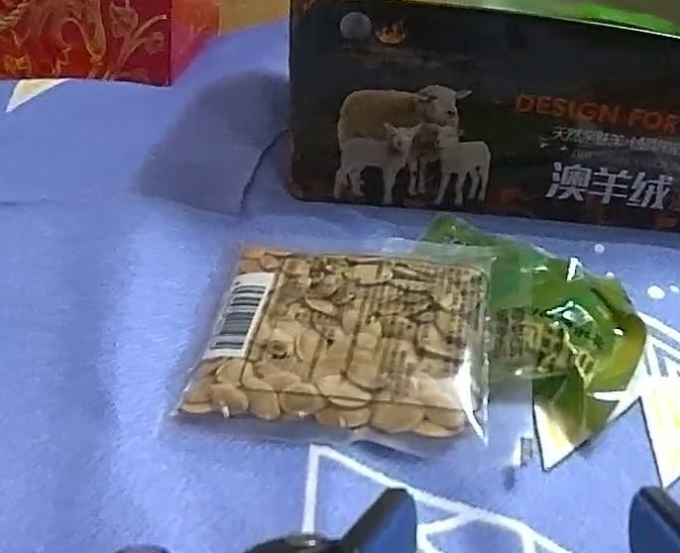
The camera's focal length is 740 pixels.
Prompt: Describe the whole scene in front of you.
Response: A clear plastic packet of flat, pale seeds with a barcode label lies on a blue patterned cloth, next to a shiny green packet. Behind them is a black box with sheep and Chinese writing on it, and part of a red item with gold decoration shows at the top left. The tips of my gripper are visible along the bottom edge.

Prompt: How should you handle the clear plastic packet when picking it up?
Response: Grip it gently but securely so the plastic doesn't tear and the contents aren't crushed.

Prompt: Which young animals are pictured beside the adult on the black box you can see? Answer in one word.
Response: Lambs

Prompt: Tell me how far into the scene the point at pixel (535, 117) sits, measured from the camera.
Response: 10.3 inches.

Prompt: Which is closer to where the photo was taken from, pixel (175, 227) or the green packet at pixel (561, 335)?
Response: The green packet at pixel (561, 335).

